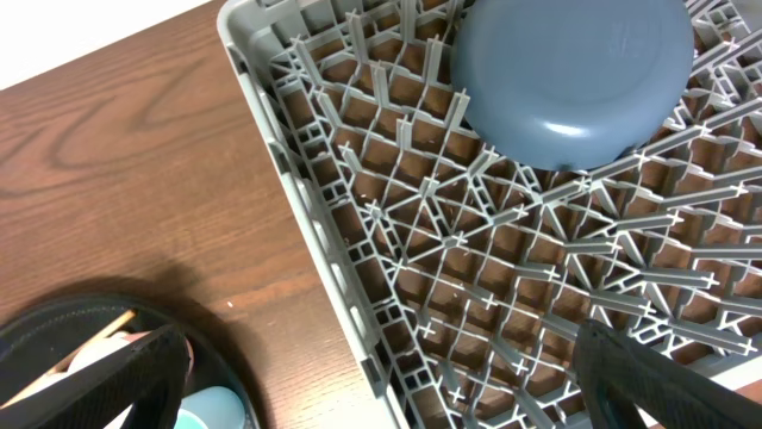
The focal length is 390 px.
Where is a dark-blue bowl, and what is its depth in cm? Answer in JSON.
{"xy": [572, 72], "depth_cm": 30.7}
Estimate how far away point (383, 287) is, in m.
0.39
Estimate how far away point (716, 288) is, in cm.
36.5
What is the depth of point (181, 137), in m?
0.43
